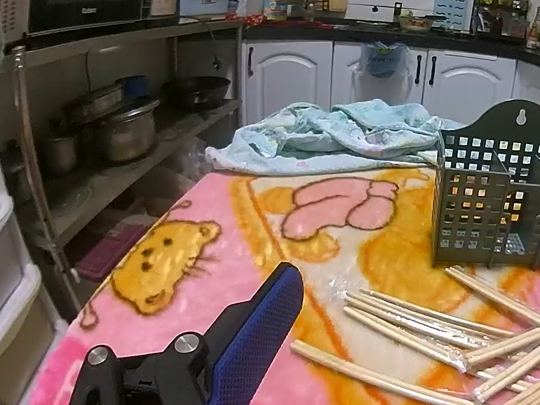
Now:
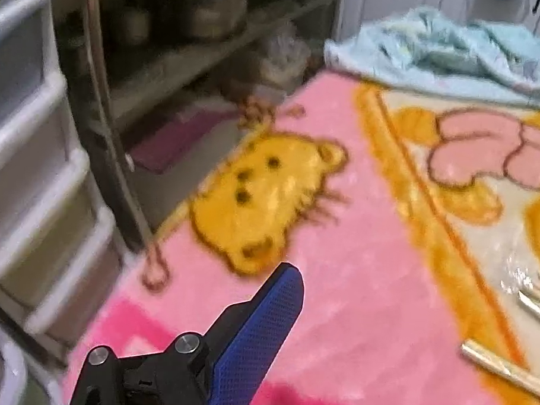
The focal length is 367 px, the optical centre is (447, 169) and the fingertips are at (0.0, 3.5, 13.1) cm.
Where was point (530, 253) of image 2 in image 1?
[360, 276]
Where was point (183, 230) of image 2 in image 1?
[106, 291]
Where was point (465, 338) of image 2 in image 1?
[294, 339]
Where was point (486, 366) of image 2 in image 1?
[312, 358]
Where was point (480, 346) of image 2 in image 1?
[305, 343]
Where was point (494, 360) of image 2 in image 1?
[316, 352]
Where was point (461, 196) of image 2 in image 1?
[306, 245]
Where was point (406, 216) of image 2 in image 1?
[260, 265]
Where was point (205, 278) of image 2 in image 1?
[121, 319]
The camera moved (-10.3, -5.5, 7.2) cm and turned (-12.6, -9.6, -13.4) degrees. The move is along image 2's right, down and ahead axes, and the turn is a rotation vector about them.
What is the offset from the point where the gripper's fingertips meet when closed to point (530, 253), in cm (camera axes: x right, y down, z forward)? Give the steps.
Match in image 1: (360, 276)
Lens distortion: too large to triangulate
Depth by eye ≈ 28.0 cm
Right of the camera ≈ 6.6 cm
Down from the camera ≈ 6.7 cm
Offset = (right, down, depth) - fingertips = (6.6, 6.7, 28.0) - (0.0, 3.5, 13.1) = (6.6, 3.2, 14.9) cm
If I closed now, would that point be between the fingertips? no
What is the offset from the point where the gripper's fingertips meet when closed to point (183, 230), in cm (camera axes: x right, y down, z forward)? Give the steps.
Match in image 1: (106, 291)
Lens distortion: too large to triangulate
Depth by eye ≈ 20.6 cm
Right of the camera ≈ -18.5 cm
Down from the camera ≈ 4.3 cm
Offset = (right, down, depth) - fingertips = (-18.5, 4.3, 20.6) - (0.0, 3.5, 13.1) = (-18.5, 0.8, 7.5) cm
If I closed now, would that point be between the fingertips? no
